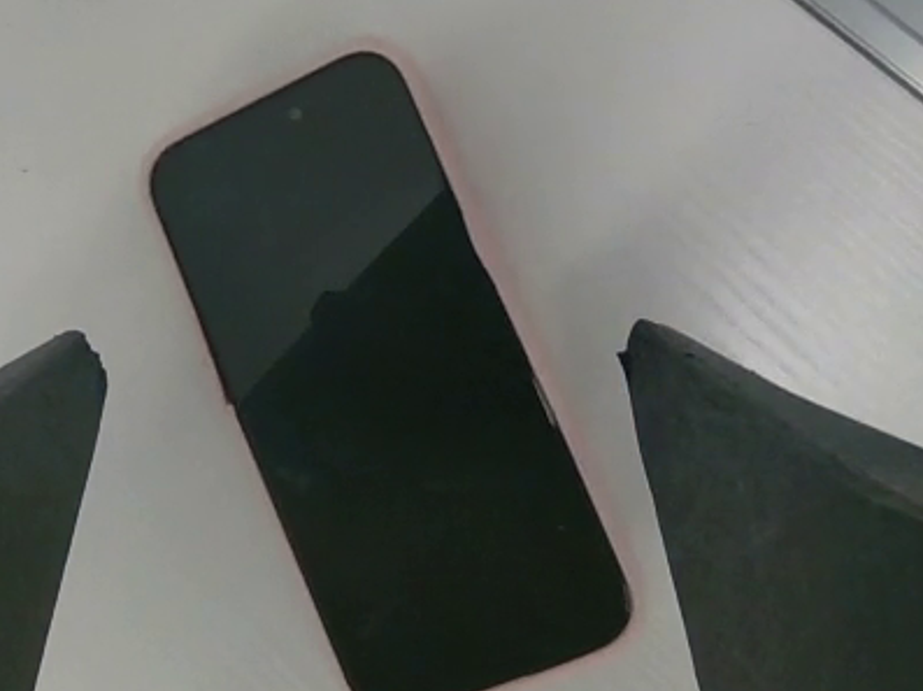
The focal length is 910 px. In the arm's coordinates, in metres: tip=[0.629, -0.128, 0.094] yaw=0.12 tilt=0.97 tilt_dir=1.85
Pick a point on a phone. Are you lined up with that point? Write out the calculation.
Phone: at (454, 554)
Where the gripper would land, going straight down: (430, 334)
Error right in the image ~ 0.005 m
Error up in the image ~ -0.051 m
Image right, in the arm's axes = (cos(yaw), sin(yaw)) = (cos(0.12), sin(0.12)) = (0.993, 0.120)
Image up, in the arm's axes = (-sin(yaw), cos(yaw)) = (-0.120, 0.993)
Move = error right * image right + error up * image up = 0.005 * (0.993, 0.120) + (-0.051) * (-0.120, 0.993) = (0.011, -0.050) m
New position = tip + move = (0.629, -0.128) + (0.011, -0.050) = (0.640, -0.178) m
Length of the move = sqrt(0.011**2 + (-0.050)**2) = 0.051 m
Lined up (within 0.02 m)? 0.051 >= 0.02, so no
